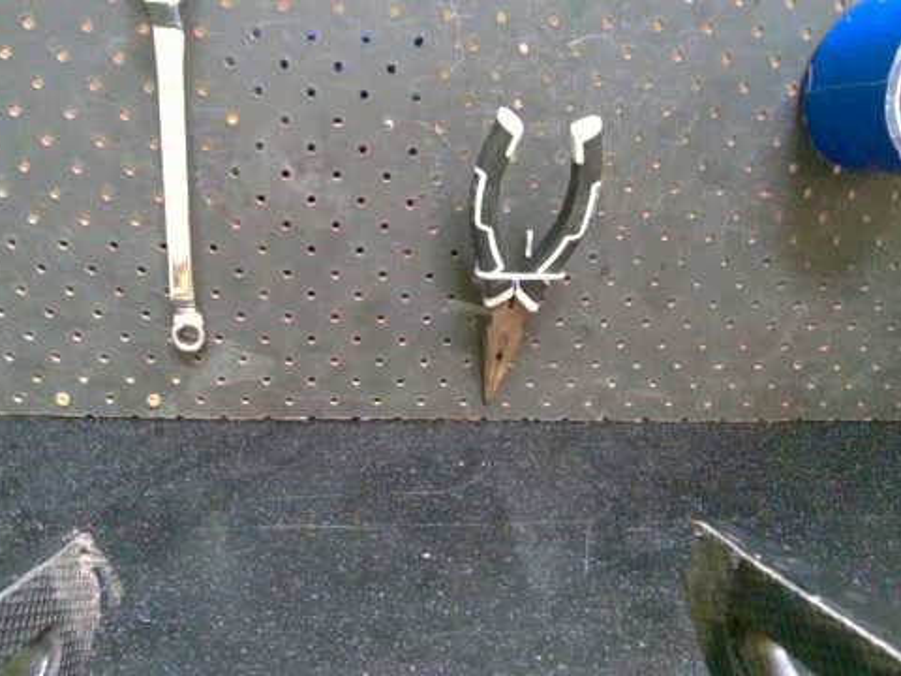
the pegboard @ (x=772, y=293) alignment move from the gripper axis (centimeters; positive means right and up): (+21.2, -5.9)
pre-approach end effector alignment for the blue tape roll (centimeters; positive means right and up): (+20.7, +6.7)
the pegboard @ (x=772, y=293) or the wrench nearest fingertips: wrench
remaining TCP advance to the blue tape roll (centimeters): 24.8
